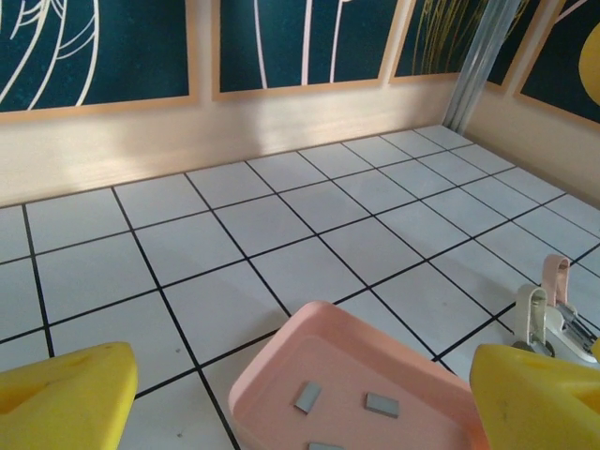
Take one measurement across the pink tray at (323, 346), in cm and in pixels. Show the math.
Physical span ≈ 16.8 cm
Edges: (241, 375), (453, 375)
Span in the image = 453 − 241 = 212 px
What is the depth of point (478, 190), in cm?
62.5
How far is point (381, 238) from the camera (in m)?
0.488
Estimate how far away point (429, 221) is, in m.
0.533
